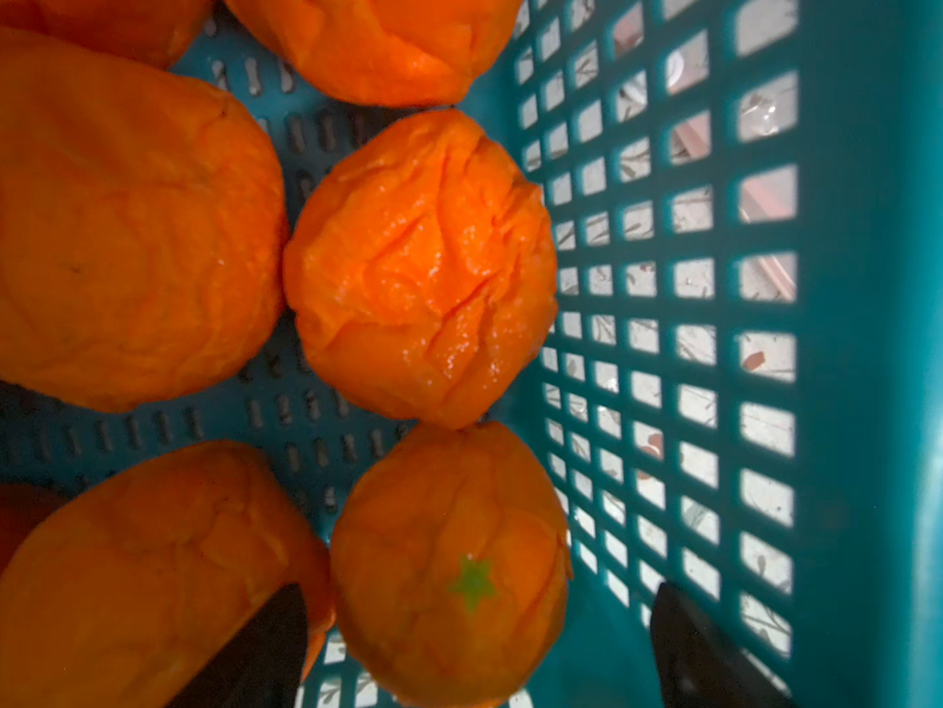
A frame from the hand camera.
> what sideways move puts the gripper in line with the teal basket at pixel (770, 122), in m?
right: 0.037
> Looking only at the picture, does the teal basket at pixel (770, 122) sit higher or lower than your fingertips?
higher
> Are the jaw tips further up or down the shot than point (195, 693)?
up
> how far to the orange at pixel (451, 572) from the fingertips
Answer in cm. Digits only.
1.5
